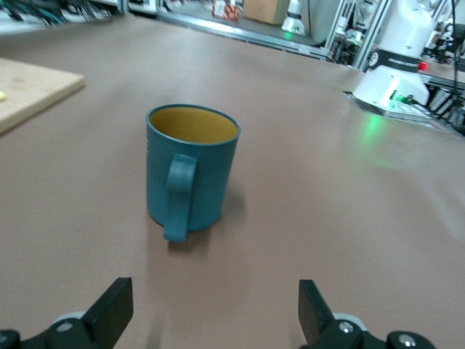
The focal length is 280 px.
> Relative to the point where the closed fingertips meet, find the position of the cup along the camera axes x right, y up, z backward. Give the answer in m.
(-0.034, 0.042, -0.050)
